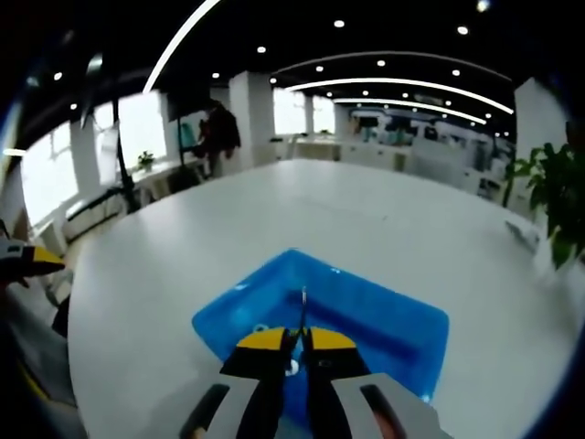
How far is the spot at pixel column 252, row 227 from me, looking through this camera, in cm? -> About 36.1 centimeters
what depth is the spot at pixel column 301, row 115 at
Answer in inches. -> About 189.5 inches
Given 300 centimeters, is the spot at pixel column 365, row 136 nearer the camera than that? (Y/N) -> N
